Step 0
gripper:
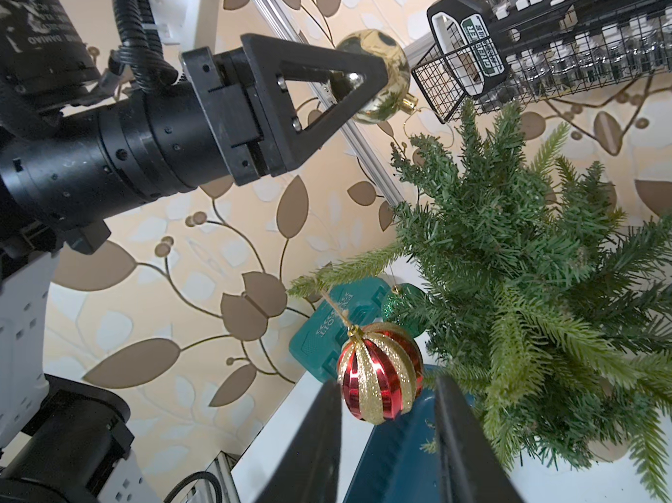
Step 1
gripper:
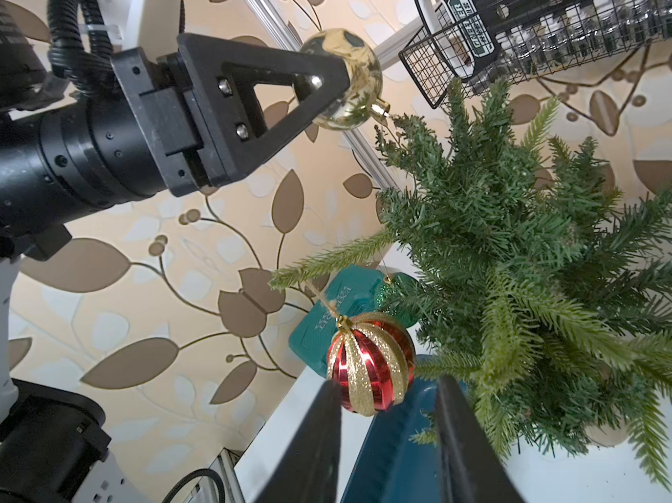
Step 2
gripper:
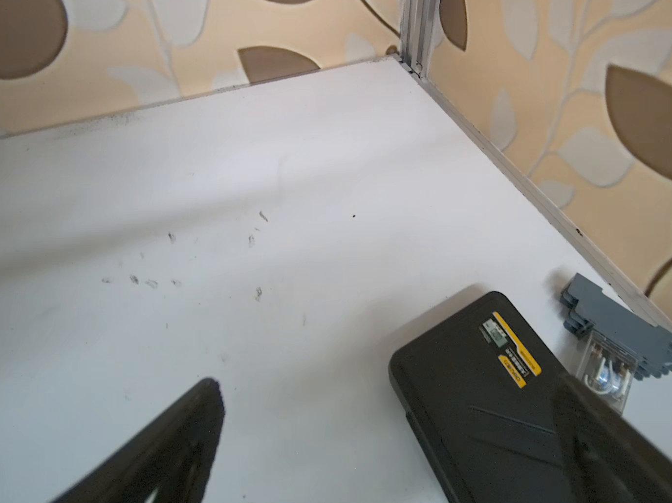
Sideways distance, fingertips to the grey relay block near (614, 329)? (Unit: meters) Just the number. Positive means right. 0.162
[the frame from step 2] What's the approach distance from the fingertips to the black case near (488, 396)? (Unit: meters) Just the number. 0.067
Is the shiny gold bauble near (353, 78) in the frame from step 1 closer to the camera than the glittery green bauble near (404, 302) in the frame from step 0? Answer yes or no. Yes
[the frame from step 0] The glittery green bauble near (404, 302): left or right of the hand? right
